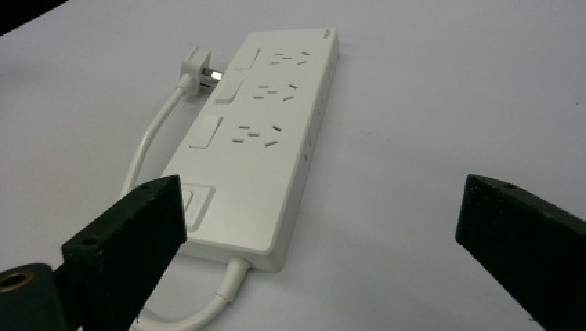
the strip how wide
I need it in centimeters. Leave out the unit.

8.9

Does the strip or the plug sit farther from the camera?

plug

